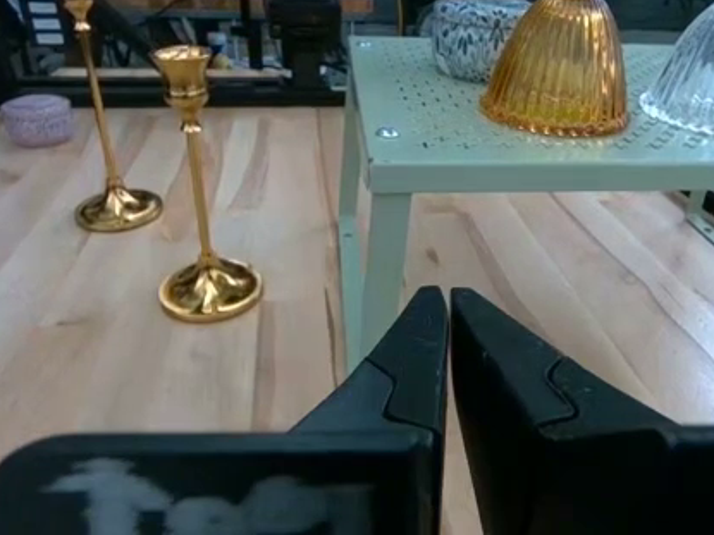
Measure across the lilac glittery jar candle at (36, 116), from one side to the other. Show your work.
Physical size ≈ 5.1 cm
Edges: (34, 96), (41, 145)
Size in pixels = √((41 − 34)² + (145 − 96)²) = 49 px
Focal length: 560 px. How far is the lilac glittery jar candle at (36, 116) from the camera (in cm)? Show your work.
Distance from the camera = focal length × physical size ÷ size in pixels = 560 × 5.1 ÷ 49 = 58.3 cm
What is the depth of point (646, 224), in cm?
49.4
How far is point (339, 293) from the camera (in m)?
0.384
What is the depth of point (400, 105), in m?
0.259
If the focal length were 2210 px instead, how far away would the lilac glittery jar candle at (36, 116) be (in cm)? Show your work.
Distance from the camera = focal length × physical size ÷ size in pixels = 2210 × 5.1 ÷ 49 = 230.0 cm
